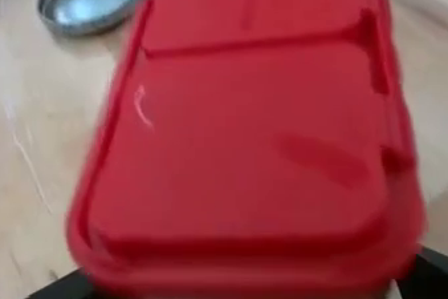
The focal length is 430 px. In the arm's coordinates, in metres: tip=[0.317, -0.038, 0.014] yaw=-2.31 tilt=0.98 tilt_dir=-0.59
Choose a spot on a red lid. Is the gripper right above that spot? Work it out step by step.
Red lid: at (249, 199)
Where the gripper would land: (275, 267)
Error right in the image ≈ 0.003 m
Error up in the image ≈ -0.017 m, ignoring height (the point only appears above the landing spot because of the viewpoint)
Image right, in the arm's axes = (cos(yaw), sin(yaw)) = (cos(-2.31), sin(-2.31)) = (-0.674, -0.739)
Image up, in the arm's axes = (-sin(yaw), cos(yaw)) = (0.739, -0.674)
Move = error right · image right + error up · image up = 0.003 · (-0.674, -0.739) + (-0.017) · (0.739, -0.674) = (-0.015, 0.009) m
New position = tip + move = (0.317, -0.038) + (-0.015, 0.009) = (0.302, -0.029) m
Distance to move = √((-0.015)² + 0.009²) = 0.017 m
Lined up (within 0.02 m)? 0.017 < 0.02, so yes
